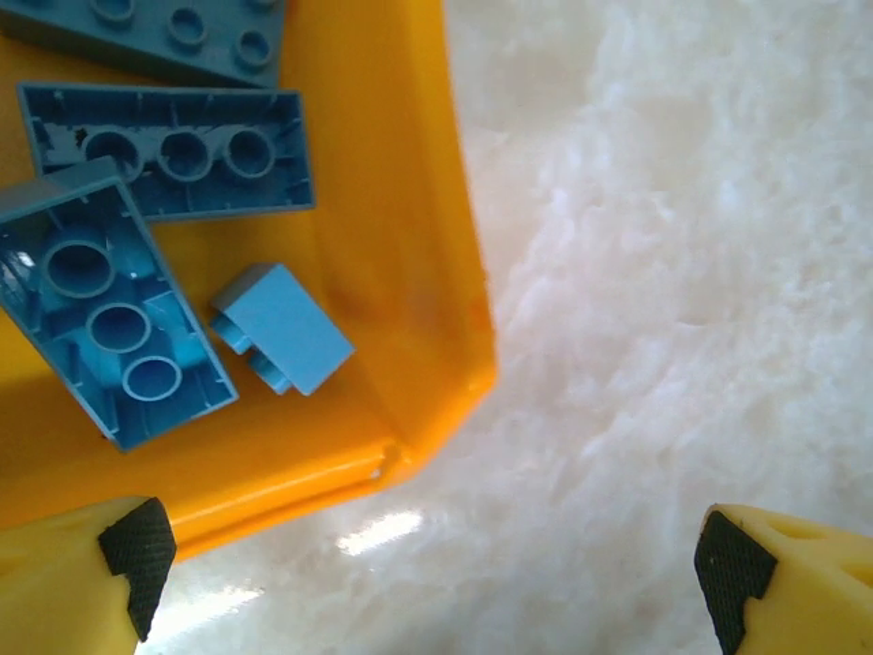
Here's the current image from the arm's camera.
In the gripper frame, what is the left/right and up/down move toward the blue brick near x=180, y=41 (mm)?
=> 62 mm left, 79 mm up.
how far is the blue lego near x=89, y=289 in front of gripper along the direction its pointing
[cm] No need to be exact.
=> 4 cm.
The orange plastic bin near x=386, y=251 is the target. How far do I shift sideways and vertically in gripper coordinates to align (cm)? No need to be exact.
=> 1 cm left, 3 cm up.
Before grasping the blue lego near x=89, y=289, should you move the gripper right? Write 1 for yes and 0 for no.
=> 0
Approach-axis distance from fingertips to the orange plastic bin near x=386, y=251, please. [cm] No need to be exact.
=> 6 cm.
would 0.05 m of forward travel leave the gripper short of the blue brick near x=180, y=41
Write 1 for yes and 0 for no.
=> 1
